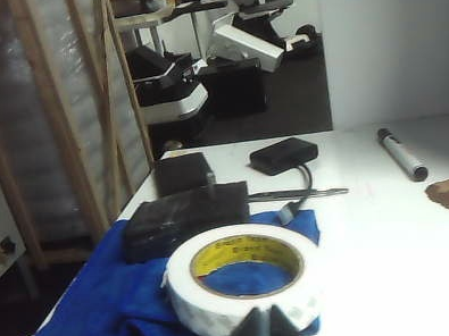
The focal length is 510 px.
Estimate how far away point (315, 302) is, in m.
0.336
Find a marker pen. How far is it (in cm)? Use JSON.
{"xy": [404, 157], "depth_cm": 56.4}
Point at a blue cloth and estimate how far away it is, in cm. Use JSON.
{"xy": [113, 329], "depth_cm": 35.5}
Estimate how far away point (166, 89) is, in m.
2.749
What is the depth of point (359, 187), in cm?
53.6
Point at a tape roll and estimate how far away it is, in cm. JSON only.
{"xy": [209, 312], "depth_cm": 31.5}
